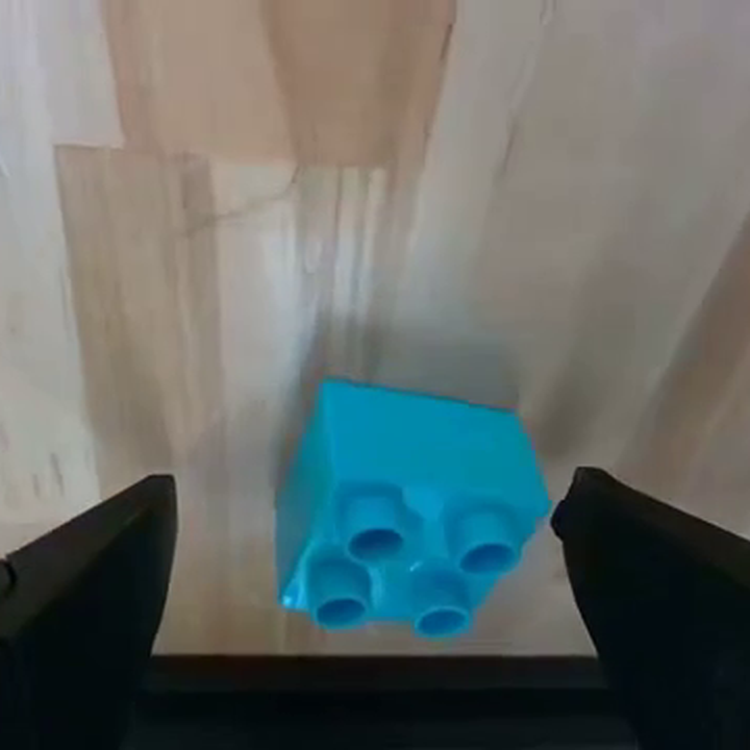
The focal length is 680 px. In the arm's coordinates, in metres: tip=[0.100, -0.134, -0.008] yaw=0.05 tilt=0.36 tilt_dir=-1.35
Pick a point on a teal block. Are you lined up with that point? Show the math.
Teal block: at (411, 511)
Going straight down, the gripper lands at: (370, 498)
Error right in the picture: about 0.003 m
Error up in the picture: about 0.016 m
Picture right, in the arm's axes = (cos(yaw), sin(yaw)) = (cos(0.05), sin(0.05)) = (0.999, 0.050)
Picture up, in the arm's axes = (-sin(yaw), cos(yaw)) = (-0.050, 0.999)
Move = error right * picture right + error up * picture up = 0.003 * (0.999, 0.050) + 0.016 * (-0.050, 0.999) = (0.002, 0.016) m
Goal = tip + move = (0.100, -0.134) + (0.002, 0.016) = (0.102, -0.118) m
Distance to move = sqrt(0.002^2 + 0.016^2) = 0.016 m
Lined up (within 0.02 m)? 0.016 < 0.02, so yes
